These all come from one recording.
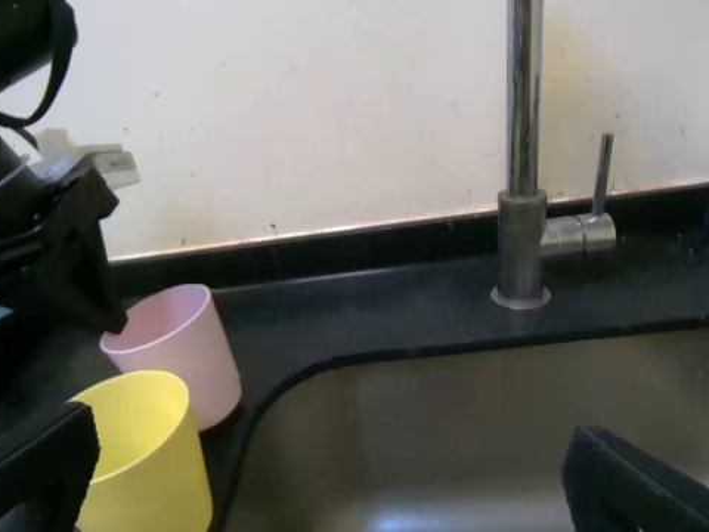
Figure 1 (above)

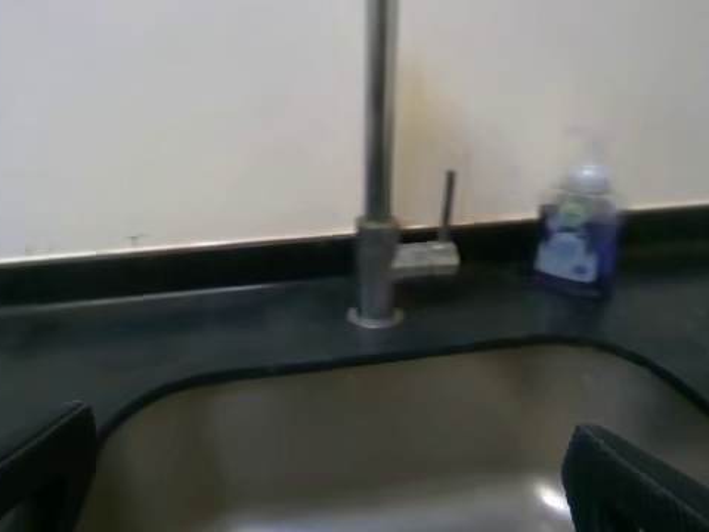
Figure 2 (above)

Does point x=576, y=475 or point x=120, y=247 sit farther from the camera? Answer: point x=120, y=247
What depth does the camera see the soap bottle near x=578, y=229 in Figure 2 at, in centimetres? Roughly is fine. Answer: 45 centimetres
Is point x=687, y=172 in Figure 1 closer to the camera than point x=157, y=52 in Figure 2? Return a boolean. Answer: false
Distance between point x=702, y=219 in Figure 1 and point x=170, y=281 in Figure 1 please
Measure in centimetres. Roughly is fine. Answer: 53 centimetres
